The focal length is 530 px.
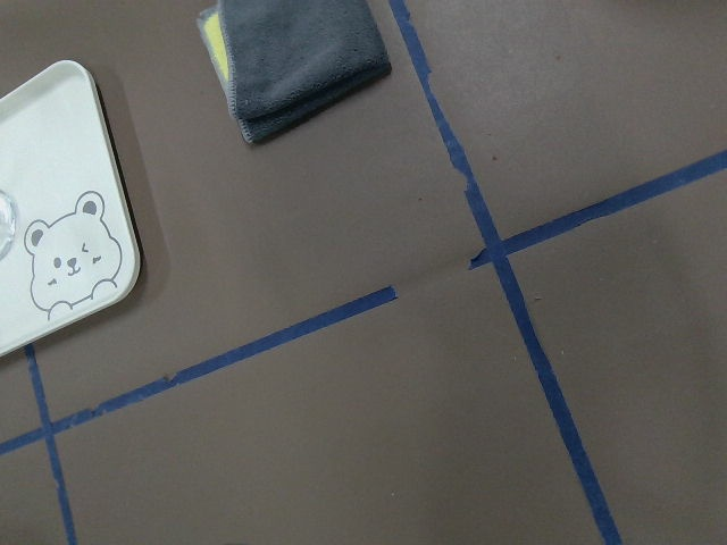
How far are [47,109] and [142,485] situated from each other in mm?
338

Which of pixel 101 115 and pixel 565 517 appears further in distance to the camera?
pixel 101 115

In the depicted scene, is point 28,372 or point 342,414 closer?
point 342,414

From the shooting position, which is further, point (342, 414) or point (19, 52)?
point (19, 52)

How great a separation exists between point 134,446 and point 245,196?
21.5 centimetres

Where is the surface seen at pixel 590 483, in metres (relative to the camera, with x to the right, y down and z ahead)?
(0.132, 0.125, 0.308)

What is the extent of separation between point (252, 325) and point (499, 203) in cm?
19.5

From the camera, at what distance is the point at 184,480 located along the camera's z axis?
1.297 ft

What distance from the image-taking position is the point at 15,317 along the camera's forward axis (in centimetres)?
46.2

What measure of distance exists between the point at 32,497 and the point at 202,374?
7.85 inches

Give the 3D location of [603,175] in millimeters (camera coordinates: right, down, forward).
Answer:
(146, -58, 320)

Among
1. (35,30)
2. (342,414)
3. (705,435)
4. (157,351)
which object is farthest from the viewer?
(35,30)

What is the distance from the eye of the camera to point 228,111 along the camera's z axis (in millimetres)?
412

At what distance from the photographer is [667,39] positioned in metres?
0.315

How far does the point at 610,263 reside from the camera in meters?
0.315

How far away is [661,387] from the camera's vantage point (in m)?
0.300

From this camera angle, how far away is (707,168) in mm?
303

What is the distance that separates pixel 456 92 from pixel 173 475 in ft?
1.140

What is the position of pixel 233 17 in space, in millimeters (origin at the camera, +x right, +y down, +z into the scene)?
(-100, -194, 401)

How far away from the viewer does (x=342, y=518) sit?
35.4 cm

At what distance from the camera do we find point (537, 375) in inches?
12.68

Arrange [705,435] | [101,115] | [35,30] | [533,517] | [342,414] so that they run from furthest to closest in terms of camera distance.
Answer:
1. [35,30]
2. [101,115]
3. [342,414]
4. [533,517]
5. [705,435]
